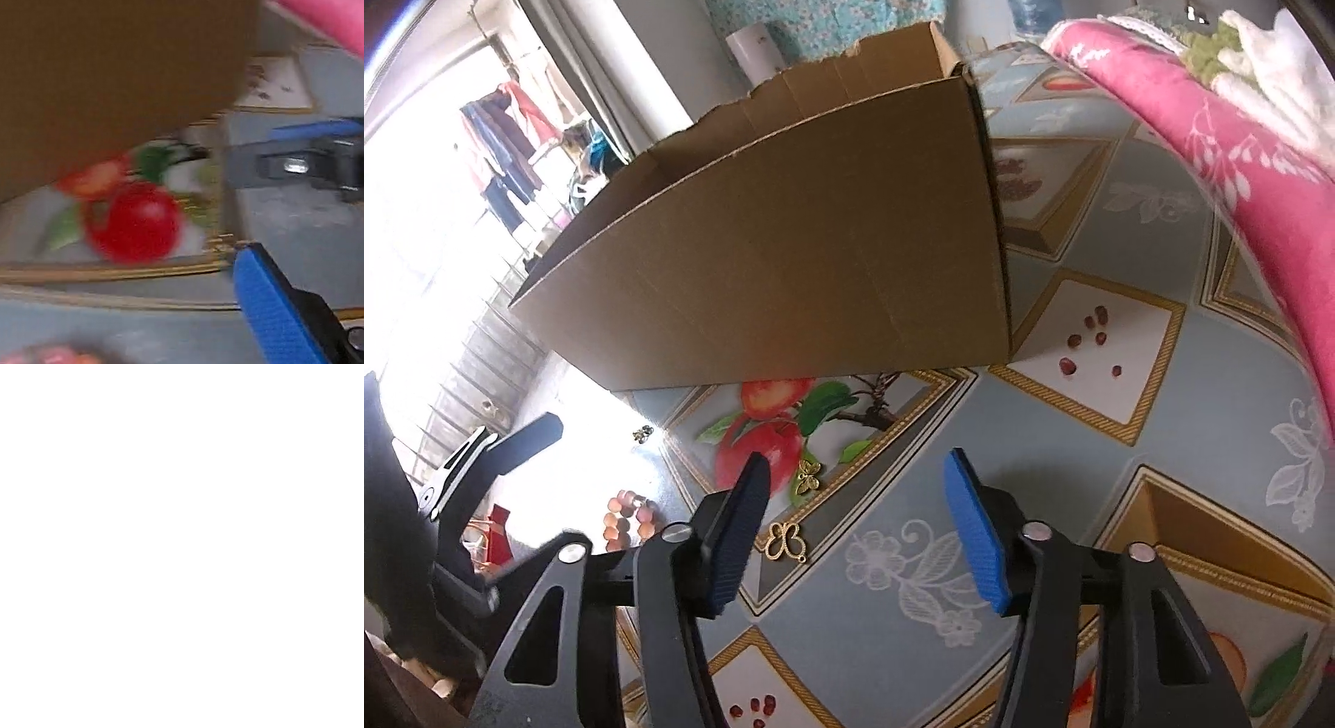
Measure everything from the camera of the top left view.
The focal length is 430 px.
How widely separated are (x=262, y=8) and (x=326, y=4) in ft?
0.721

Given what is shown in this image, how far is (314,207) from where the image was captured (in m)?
0.238

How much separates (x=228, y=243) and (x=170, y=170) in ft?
0.175

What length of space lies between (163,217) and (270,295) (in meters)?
0.118

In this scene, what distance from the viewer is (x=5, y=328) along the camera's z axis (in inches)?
6.17

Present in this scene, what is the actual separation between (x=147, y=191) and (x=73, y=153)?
0.146ft

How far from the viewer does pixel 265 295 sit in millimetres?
102

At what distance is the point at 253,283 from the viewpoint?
108mm

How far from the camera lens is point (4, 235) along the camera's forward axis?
7.31 inches

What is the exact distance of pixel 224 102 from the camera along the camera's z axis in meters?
0.261

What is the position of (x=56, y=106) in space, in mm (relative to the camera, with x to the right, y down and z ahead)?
(-51, -31, 168)

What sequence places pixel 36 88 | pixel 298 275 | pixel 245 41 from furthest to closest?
1. pixel 245 41
2. pixel 298 275
3. pixel 36 88

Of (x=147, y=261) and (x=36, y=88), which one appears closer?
(x=36, y=88)

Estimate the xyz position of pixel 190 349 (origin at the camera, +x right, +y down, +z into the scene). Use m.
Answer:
(0.006, 0.069, 0.169)

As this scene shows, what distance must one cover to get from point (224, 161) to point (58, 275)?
11.7 centimetres

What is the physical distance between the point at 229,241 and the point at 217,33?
103mm

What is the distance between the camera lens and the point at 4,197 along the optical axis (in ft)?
0.617

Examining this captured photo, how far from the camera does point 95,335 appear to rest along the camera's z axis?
16.5cm

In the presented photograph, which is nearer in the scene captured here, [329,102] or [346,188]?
[346,188]

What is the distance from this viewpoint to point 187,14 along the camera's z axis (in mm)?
182

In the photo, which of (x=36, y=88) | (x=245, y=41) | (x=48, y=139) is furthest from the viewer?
(x=245, y=41)

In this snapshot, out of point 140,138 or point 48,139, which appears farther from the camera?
point 140,138

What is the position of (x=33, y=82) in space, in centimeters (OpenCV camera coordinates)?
(-5.5, -3.8, 15.1)
